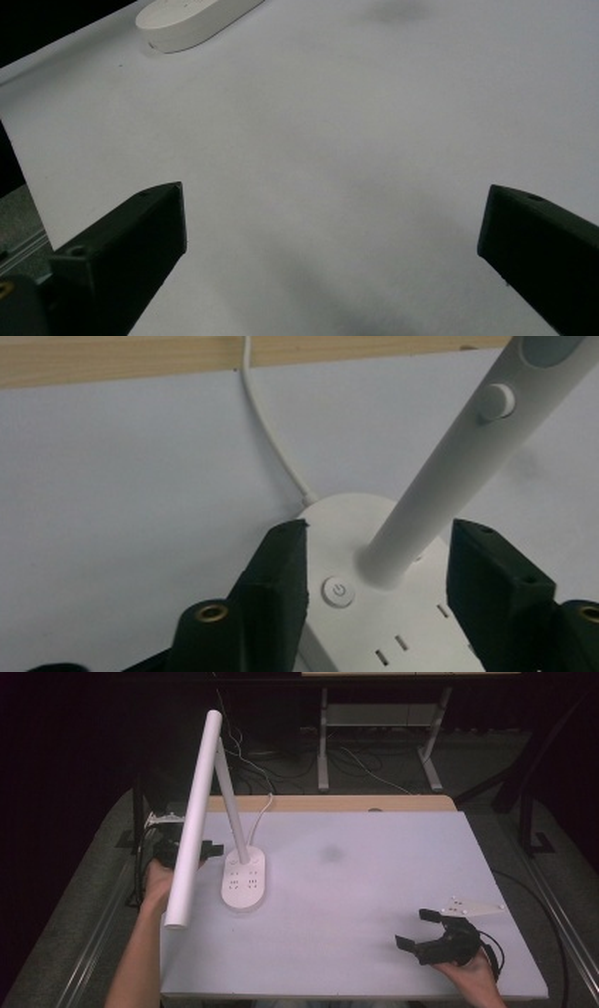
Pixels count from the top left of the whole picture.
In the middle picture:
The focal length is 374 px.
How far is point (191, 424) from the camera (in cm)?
25.0
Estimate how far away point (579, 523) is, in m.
0.32
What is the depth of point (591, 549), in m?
0.31
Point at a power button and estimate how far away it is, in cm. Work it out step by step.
Location: (339, 593)
Opposite edges: (324, 580), (349, 604)
Span in pixels = √((349 - 324)² + (604 - 580)²) = 35 px
True span ≈ 1.6 cm
Distance = focal length · true span / span in pixels = 374 · 1.6 / 35 = 17.1 cm
